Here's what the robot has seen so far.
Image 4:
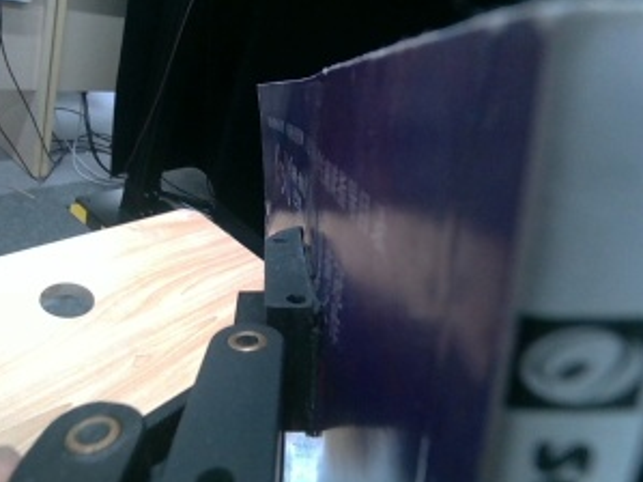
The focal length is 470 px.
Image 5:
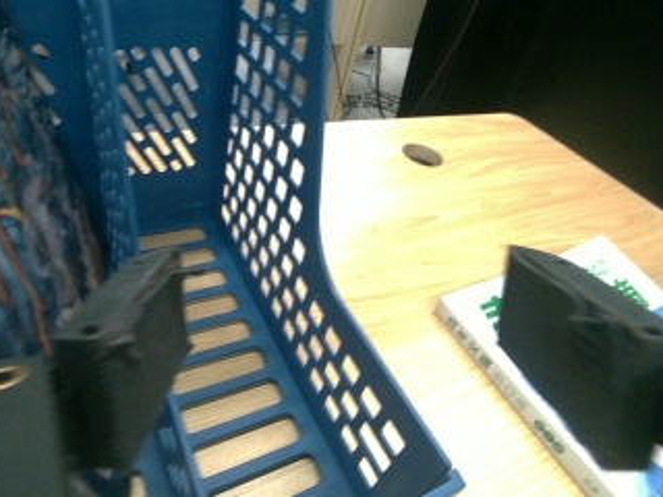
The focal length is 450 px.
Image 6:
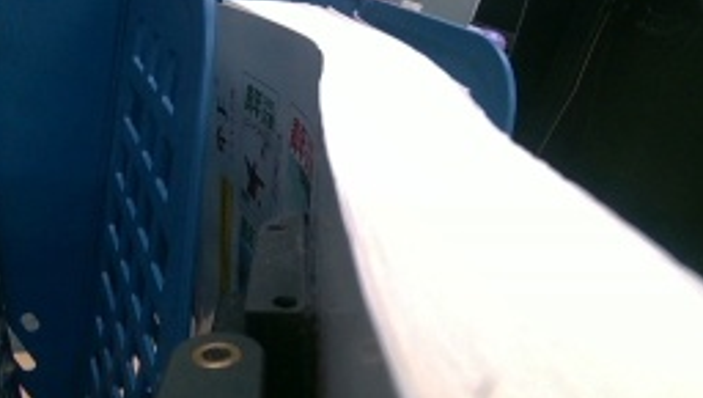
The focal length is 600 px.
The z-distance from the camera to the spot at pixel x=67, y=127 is eighteen centimetres.
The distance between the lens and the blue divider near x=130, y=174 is seventeen centimetres.
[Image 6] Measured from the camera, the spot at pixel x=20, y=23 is seventeen centimetres away.
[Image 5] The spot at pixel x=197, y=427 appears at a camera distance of twenty-four centimetres.
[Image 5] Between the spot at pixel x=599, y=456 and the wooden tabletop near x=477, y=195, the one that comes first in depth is the spot at pixel x=599, y=456.
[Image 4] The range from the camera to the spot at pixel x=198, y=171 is one hundred eighty-four centimetres.
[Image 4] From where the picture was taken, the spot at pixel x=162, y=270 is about fifty-three centimetres away.
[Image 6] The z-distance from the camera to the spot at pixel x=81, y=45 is eighteen centimetres.
